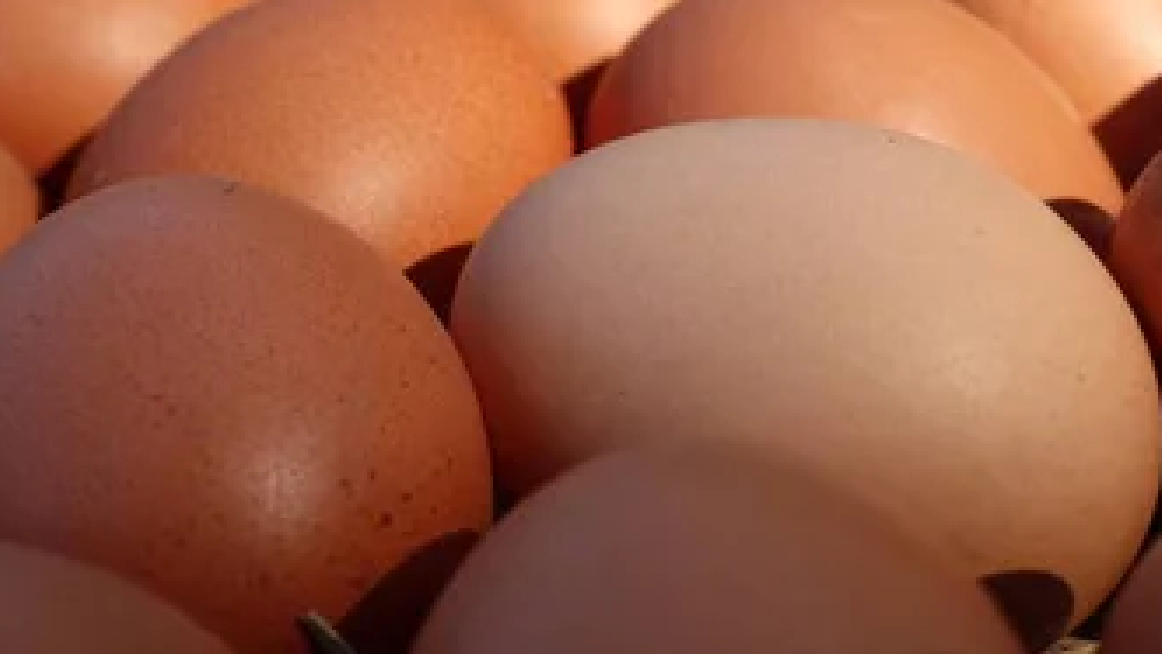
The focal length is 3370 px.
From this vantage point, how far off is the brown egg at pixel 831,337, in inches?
Looks like 10.2 in.
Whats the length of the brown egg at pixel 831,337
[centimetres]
Looks like 5.5 cm.
